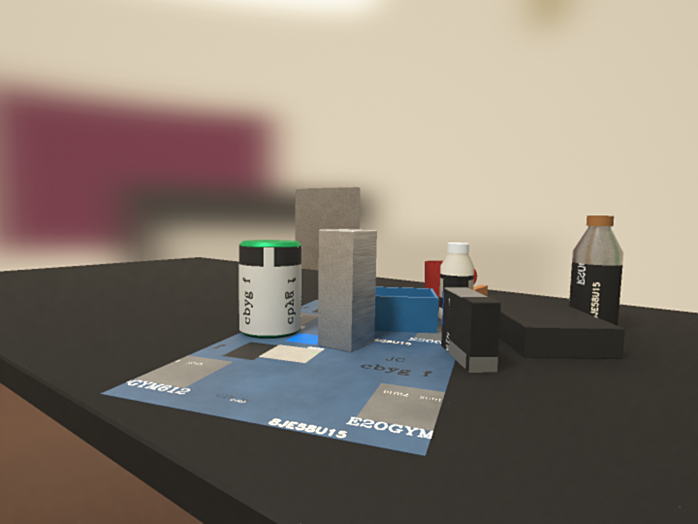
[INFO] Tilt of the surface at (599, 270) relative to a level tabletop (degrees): 90
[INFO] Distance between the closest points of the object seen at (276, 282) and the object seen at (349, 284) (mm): 46
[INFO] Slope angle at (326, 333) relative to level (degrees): 90
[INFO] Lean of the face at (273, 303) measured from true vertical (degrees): 0
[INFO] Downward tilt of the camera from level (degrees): 6
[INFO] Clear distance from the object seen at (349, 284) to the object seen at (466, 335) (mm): 74
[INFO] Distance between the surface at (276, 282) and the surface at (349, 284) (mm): 93
